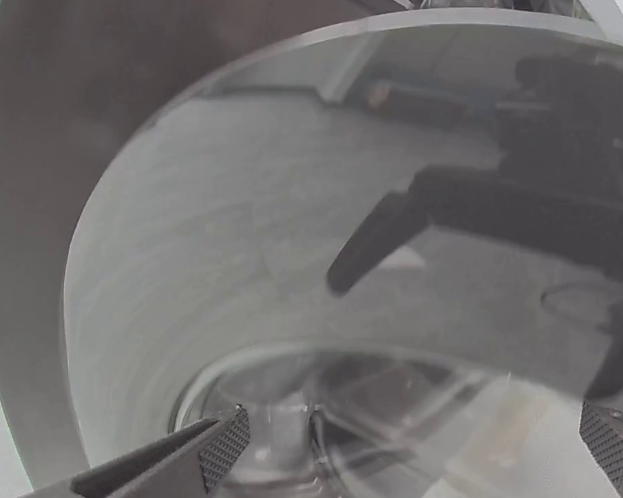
Depth reading at pixel (417, 3)?
Options: 17 cm | 12 cm
-> 17 cm
For this image, determine the depth of pixel (82, 156).
Options: 4 cm | 8 cm | 17 cm
-> 17 cm
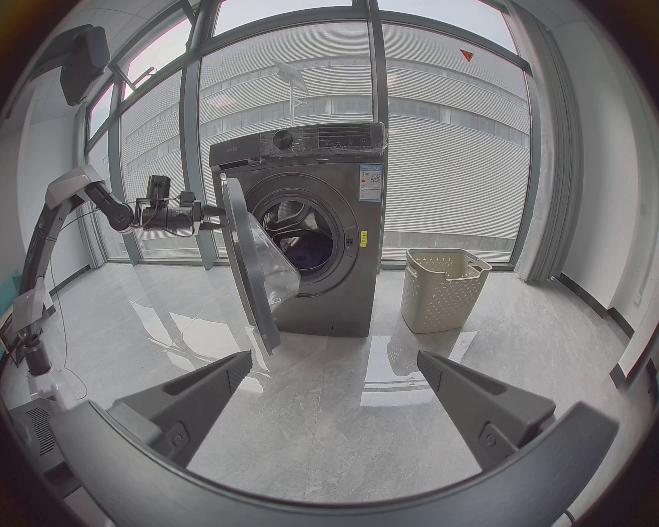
Depth reading at pixel (489, 300)?
Options: 194 cm | 94 cm | 45 cm
-> 94 cm
For this image, determine the depth of pixel (263, 367).
Options: 64 cm | 30 cm
-> 64 cm
